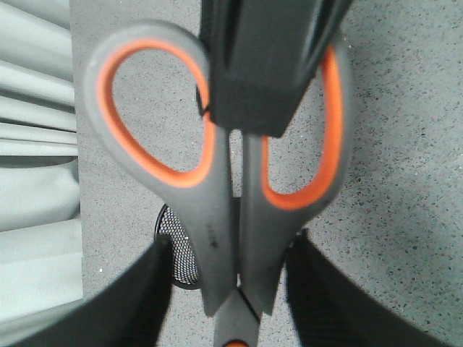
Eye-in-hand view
how far to the scissors at column 218, row 217 from the fingertips
Answer:
about 2.6 centimetres
